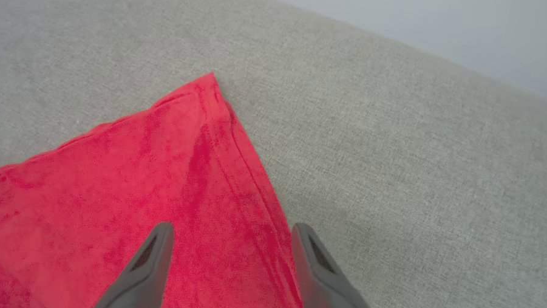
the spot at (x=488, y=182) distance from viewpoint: 230 mm
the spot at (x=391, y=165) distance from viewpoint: 229 mm
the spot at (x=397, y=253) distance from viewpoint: 202 mm
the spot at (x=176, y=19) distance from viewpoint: 288 mm
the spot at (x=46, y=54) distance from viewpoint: 263 mm
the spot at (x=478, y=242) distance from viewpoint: 210 mm
